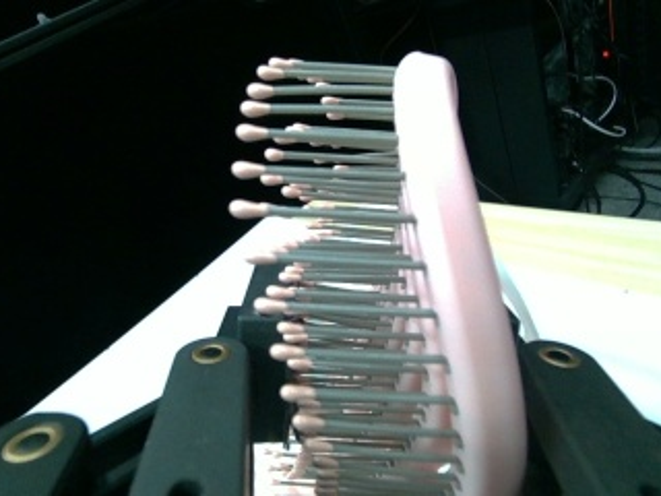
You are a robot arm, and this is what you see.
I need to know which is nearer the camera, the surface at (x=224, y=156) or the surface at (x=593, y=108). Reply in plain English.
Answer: The closer one is the surface at (x=224, y=156).
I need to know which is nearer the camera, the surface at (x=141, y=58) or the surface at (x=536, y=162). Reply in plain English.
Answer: The closer one is the surface at (x=141, y=58).
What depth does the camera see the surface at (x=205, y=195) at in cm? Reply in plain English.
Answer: Close to 106.4 centimeters.
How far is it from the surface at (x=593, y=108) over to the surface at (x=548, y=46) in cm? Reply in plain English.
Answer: Close to 27.0 centimeters.
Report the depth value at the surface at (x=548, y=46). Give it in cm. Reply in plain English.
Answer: Looks like 116.9 centimeters.
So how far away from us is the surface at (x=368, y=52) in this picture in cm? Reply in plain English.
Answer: 117.9 centimeters from the camera.
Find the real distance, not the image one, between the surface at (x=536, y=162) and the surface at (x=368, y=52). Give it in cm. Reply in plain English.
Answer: Around 53.6 centimeters, point to point.
